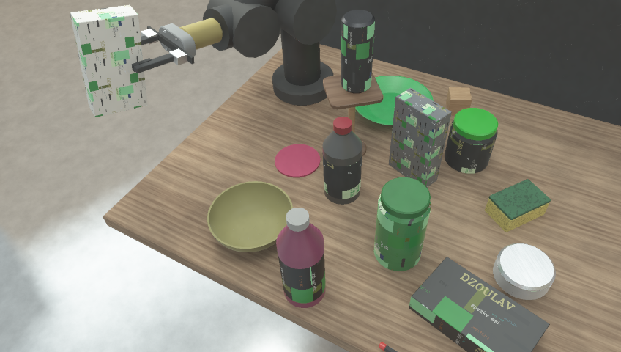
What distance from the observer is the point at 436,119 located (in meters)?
0.783

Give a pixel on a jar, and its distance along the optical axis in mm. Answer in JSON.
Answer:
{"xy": [401, 223], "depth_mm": 690}

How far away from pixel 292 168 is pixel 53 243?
1371 millimetres

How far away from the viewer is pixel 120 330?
1632 mm

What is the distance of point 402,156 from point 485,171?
0.544ft

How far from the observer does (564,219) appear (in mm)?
841

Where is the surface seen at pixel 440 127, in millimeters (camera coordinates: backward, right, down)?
(-799, 212, -79)

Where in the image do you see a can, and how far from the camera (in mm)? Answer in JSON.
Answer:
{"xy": [523, 271], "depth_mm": 735}

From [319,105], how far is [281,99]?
3.39 inches

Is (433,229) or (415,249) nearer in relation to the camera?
(415,249)

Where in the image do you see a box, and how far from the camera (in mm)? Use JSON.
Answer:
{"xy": [475, 312], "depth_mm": 692}

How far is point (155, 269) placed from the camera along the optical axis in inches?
70.48

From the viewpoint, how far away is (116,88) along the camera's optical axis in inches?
32.65

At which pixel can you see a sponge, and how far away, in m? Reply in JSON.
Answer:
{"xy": [517, 204], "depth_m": 0.816}

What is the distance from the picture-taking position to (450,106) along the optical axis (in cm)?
102.3

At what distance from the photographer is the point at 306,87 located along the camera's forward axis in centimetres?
107.0

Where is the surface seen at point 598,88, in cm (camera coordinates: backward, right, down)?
(-109.7, 64.5, -19.6)

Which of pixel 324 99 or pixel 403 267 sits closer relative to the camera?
pixel 403 267

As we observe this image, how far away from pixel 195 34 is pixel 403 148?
0.430m

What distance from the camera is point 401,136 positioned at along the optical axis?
0.871 m

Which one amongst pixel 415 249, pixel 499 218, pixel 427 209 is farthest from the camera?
pixel 499 218
